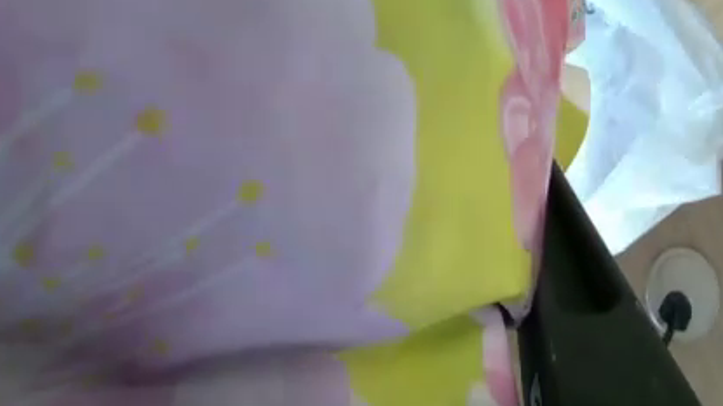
How far into the scene is the bag located at x=645, y=103, counting from the camera?
7.6 inches
Which is at less depth: the surface at x=575, y=389 or the surface at x=635, y=140?
the surface at x=575, y=389
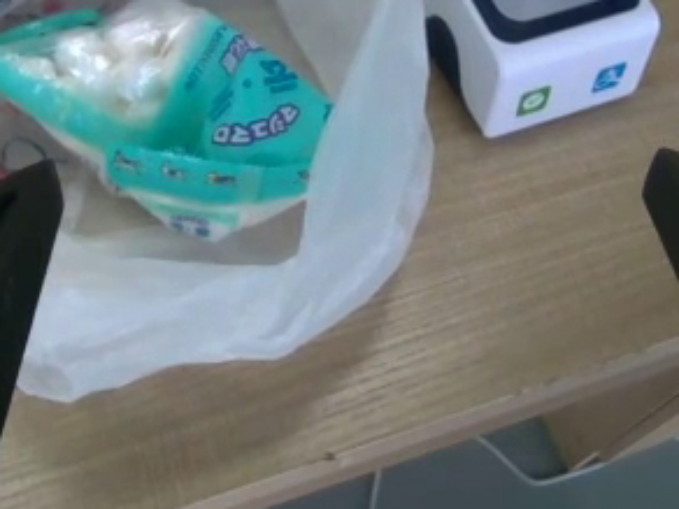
How far into the scene is the surface at x=270, y=24, counting from the camera?
16.4 inches
Which is at less depth: the surface at x=175, y=208 or the surface at x=412, y=491?
the surface at x=175, y=208
